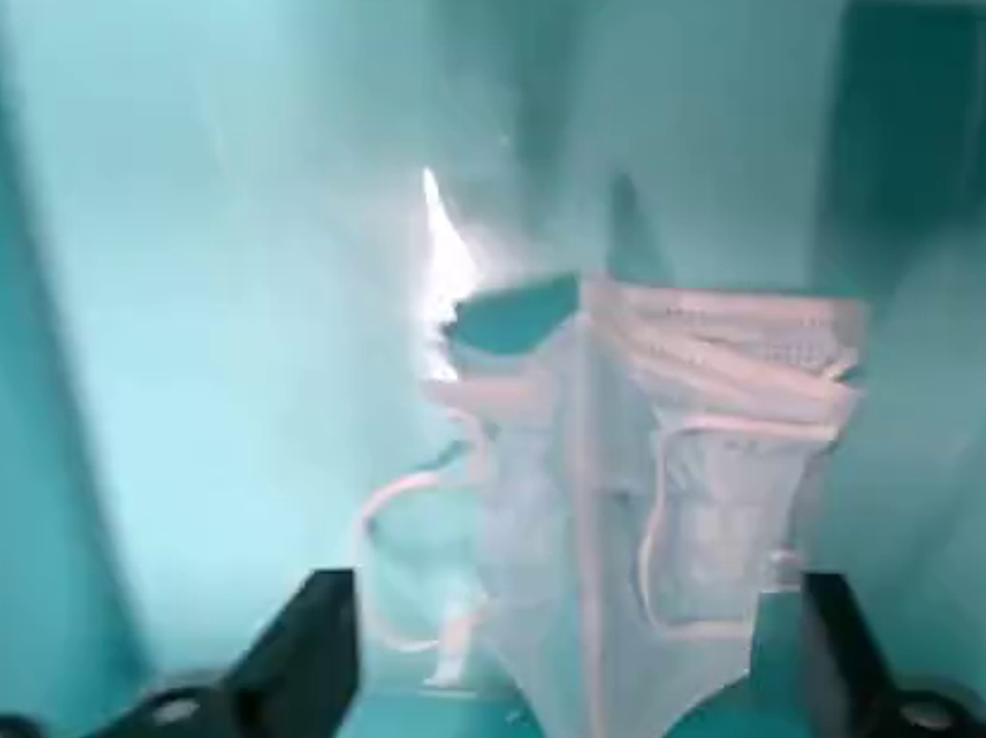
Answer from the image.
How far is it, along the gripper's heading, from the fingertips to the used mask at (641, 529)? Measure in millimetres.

roughly 92 mm

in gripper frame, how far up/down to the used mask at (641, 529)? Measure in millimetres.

23 mm down

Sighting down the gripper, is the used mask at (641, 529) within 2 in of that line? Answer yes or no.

yes

